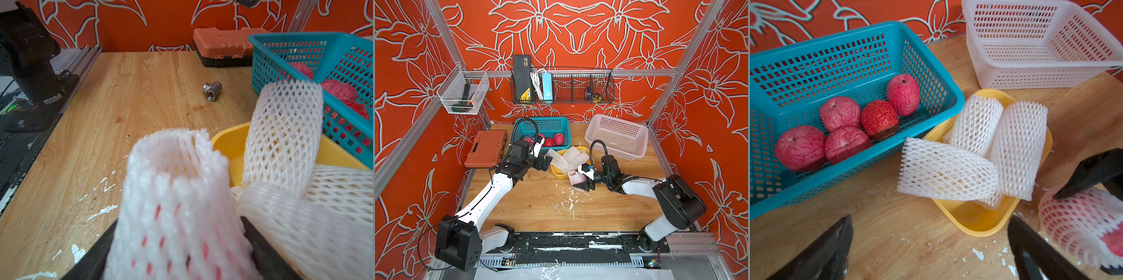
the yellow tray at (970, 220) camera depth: 26.9 centimeters
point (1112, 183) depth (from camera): 21.0 centimeters
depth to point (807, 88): 31.7 centimeters
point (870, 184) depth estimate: 28.2 centimeters
